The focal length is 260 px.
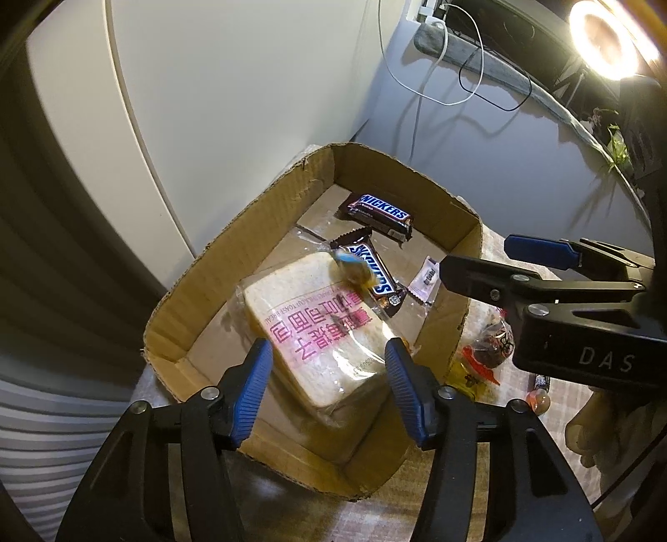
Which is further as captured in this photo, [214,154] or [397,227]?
[397,227]

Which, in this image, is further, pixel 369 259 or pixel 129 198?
pixel 369 259

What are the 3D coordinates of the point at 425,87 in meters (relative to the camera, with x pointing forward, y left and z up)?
(0.473, -0.243, 0.469)

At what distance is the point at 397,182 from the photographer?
0.245m

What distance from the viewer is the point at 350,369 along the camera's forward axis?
0.521 ft

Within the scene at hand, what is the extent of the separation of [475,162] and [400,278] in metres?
0.580

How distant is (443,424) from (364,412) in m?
0.130

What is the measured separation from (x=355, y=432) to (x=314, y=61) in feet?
1.184

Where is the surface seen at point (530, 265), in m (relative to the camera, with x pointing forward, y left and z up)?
(0.289, -0.295, 0.017)

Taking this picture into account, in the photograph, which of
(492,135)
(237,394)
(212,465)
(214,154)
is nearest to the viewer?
(212,465)

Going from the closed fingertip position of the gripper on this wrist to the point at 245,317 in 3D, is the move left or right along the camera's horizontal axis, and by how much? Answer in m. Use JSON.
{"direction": "left", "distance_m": 0.059}

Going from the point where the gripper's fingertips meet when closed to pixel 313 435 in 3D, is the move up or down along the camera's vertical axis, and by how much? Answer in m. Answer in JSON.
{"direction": "down", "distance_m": 0.083}

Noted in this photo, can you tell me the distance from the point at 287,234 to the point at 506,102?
618 mm

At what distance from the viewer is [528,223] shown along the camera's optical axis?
618 mm

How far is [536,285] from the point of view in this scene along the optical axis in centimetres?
6.6

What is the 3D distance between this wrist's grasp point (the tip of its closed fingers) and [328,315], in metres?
0.046

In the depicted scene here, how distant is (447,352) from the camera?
0.511ft

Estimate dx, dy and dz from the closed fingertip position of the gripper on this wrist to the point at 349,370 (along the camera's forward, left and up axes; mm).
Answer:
(27, -14, -25)

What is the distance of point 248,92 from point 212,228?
0.123 meters

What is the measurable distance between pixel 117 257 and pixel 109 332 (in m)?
0.228

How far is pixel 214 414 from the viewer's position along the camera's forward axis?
6.8 cm

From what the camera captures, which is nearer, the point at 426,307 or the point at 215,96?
the point at 215,96

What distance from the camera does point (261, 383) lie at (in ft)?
0.322

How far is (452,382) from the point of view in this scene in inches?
7.83

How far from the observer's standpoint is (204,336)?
0.186 metres

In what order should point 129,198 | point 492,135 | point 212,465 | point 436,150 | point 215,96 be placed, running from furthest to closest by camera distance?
1. point 436,150
2. point 492,135
3. point 215,96
4. point 129,198
5. point 212,465

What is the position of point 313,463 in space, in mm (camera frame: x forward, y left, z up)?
(143, 10, -128)
